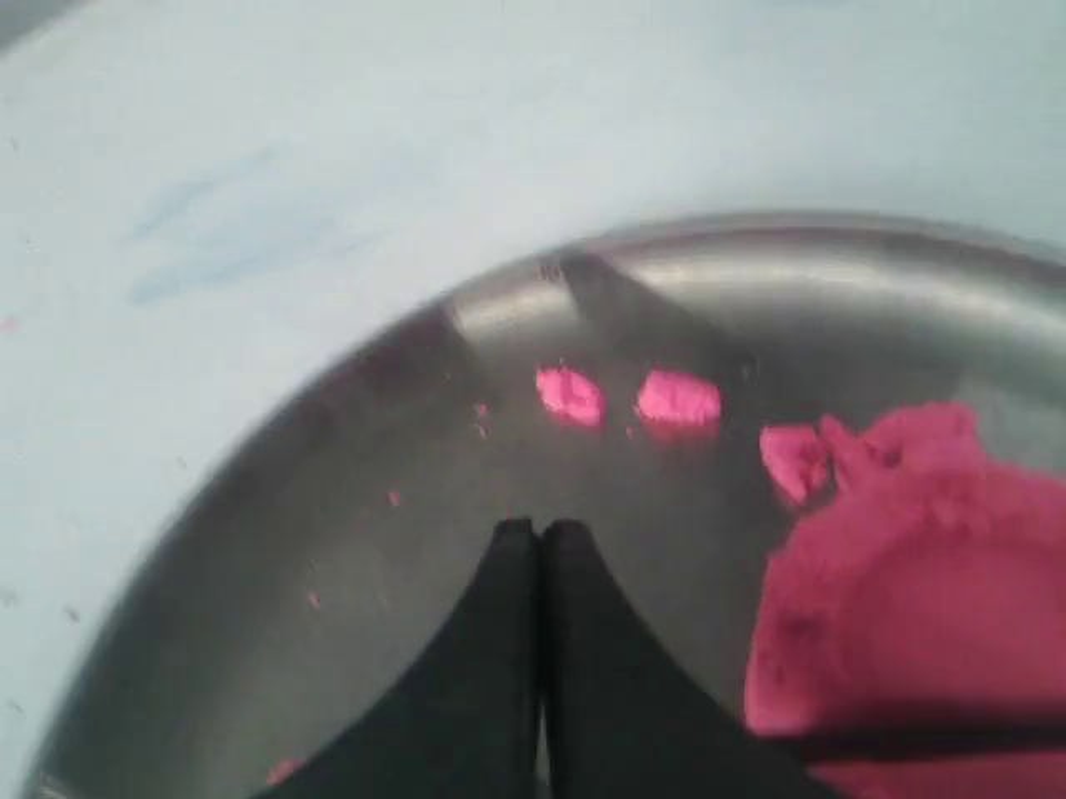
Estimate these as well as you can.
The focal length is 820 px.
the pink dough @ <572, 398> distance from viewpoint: 16 cm
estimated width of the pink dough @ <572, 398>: 1 cm
